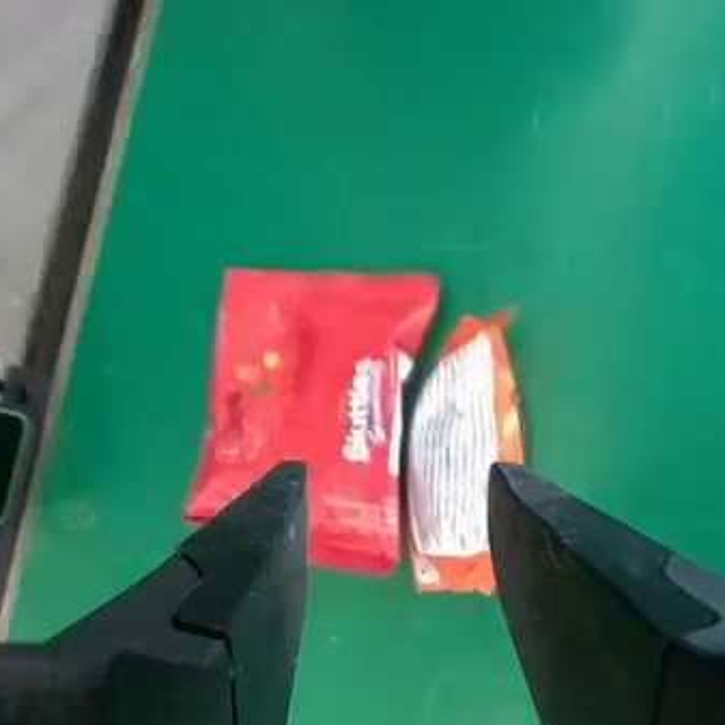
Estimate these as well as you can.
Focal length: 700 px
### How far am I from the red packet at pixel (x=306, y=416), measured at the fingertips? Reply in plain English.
Approximately 0.114 m.

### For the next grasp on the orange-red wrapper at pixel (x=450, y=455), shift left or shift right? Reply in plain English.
Confirmed: right.

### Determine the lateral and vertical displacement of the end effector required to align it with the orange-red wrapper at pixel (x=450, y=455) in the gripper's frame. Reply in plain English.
It's 0.018 m to the right and 0.033 m down in the gripper's frame.

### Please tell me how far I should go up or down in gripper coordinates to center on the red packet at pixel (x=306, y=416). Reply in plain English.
For the arm to point straight at the red packet at pixel (x=306, y=416), its up/down shift in the end effector's frame is 0.031 m down.

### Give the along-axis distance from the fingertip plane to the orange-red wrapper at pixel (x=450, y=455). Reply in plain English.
Roughly 0.084 m.

